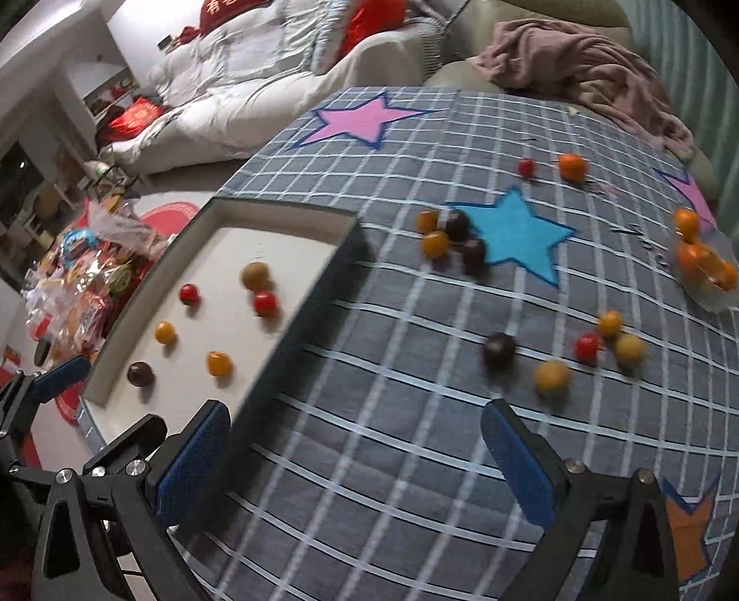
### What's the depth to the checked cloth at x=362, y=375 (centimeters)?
20.3cm.

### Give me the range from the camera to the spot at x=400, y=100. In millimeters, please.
Roughly 458mm.

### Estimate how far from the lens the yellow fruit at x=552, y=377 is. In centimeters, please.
Close to 15.7cm.

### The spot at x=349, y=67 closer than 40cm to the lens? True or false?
False.

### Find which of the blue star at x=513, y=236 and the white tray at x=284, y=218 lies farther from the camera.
The white tray.

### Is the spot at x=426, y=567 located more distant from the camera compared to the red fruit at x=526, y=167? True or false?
False.

